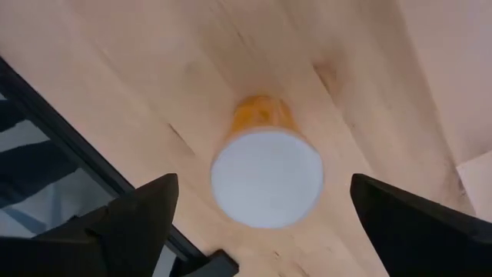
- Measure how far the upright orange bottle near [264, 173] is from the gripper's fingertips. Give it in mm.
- 18 millimeters.
